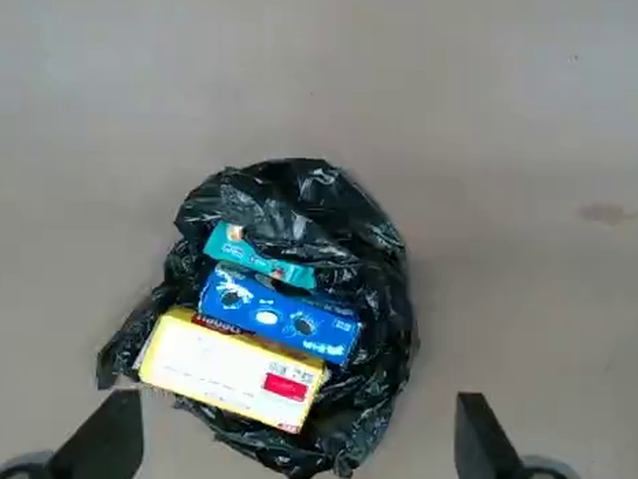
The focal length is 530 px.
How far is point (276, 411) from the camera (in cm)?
64.1
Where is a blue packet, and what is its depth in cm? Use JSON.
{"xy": [280, 316], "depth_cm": 59.1}
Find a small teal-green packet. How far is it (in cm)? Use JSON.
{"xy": [253, 257], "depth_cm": 56.1}
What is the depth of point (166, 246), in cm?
63.2
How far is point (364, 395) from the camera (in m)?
0.633
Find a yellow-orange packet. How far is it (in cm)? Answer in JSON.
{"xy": [233, 369], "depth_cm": 62.9}
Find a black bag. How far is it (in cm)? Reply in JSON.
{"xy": [372, 336], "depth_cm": 63.7}
